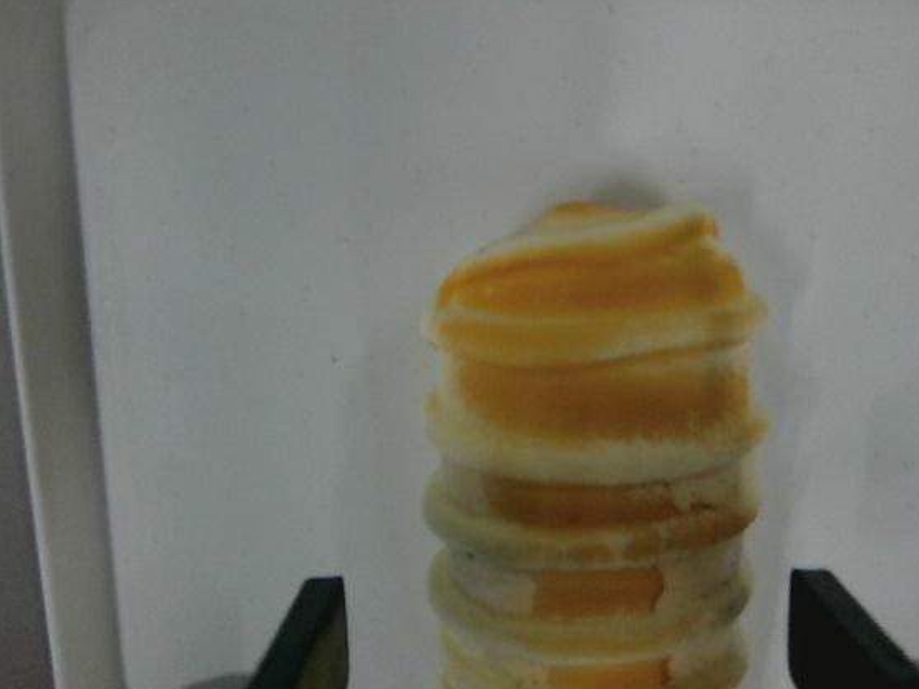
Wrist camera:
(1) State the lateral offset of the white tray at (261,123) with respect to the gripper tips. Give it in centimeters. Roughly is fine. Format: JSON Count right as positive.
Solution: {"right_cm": -6}
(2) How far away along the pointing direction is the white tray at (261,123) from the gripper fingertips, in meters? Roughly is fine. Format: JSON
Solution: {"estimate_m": 0.01}
